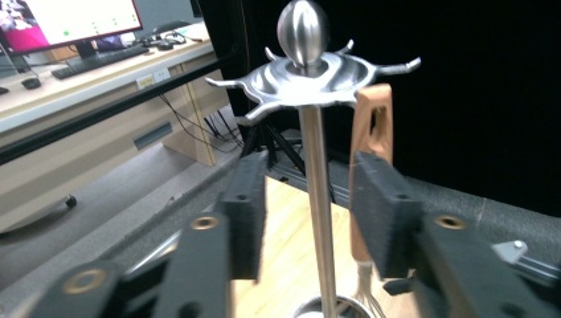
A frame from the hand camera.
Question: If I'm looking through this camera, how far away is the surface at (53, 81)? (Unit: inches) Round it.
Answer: about 48 in

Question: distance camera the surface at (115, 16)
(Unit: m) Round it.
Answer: about 1.45 m

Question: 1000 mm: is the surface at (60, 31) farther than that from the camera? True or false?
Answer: true

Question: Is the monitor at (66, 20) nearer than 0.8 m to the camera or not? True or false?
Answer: false

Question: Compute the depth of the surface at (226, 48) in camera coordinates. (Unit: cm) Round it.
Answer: about 134 cm

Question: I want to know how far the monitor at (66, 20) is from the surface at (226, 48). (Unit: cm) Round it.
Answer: about 76 cm

